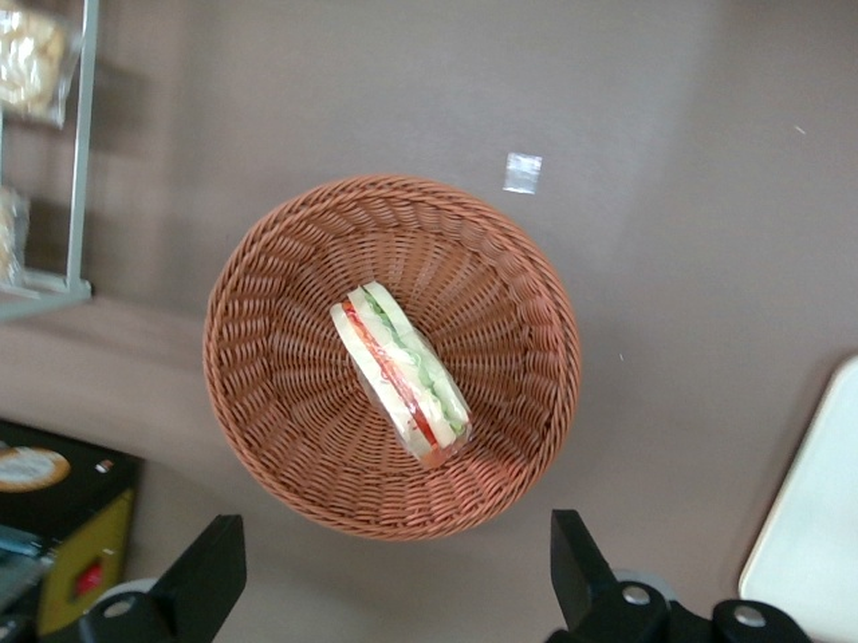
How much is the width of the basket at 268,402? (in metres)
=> 0.291 m
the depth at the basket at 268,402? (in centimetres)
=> 45.2 cm
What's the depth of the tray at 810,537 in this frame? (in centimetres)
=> 46.8 cm
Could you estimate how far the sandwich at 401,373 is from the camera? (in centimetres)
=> 36.3 cm
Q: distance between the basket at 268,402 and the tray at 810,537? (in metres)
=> 0.500 m
